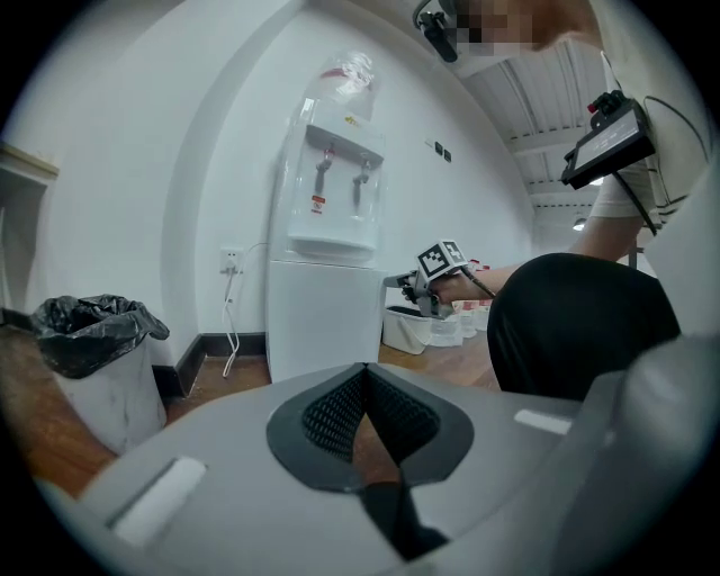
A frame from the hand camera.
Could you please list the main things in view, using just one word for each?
Dispenser, bin, person, gripper, wall, floor, outlet, marker

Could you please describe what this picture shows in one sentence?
A fisheye view over a gripper shows a white water dispenser against a white wall, with a lined trash bin on the left and a person on the right holding a device with a black-and-white patterned marker.

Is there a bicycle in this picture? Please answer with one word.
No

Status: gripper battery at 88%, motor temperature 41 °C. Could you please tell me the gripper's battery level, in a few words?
It is at 88%.

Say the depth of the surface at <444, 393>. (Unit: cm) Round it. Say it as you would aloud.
Seven centimetres

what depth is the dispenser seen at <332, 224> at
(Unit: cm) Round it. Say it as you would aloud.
Forty-two centimetres

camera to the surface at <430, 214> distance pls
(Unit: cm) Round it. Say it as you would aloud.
One hundred two centimetres

